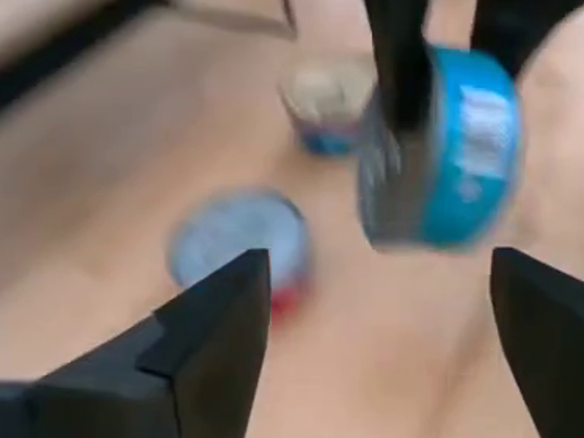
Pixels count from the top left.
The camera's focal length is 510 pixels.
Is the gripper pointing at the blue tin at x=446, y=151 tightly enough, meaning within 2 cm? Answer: No.
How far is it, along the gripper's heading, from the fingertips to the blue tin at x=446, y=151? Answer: 6.6 cm.
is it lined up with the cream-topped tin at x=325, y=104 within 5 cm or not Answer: Yes.
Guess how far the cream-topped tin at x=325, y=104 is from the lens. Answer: 37.6 cm.
